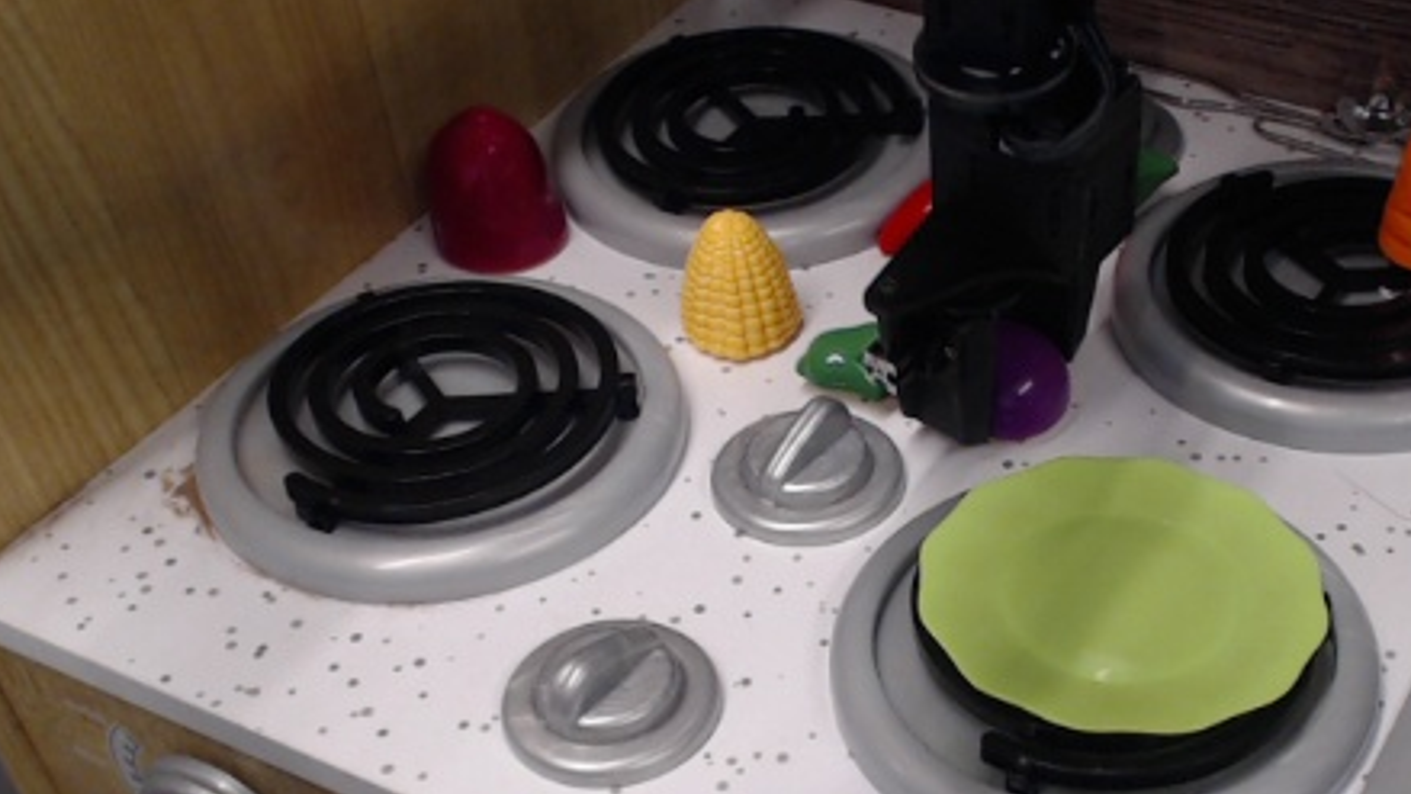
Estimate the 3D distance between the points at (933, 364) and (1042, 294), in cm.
5.7
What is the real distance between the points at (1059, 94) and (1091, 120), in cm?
1.2
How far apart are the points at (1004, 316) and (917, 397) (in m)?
0.05
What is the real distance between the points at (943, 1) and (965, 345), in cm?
8.6
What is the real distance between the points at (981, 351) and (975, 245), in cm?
2.8
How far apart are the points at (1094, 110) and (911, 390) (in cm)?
10.5
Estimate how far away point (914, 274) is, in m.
0.49
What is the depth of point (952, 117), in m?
0.48
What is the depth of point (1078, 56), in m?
0.48
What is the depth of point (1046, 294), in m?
0.55
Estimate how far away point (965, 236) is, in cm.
50.1
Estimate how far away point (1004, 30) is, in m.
0.46
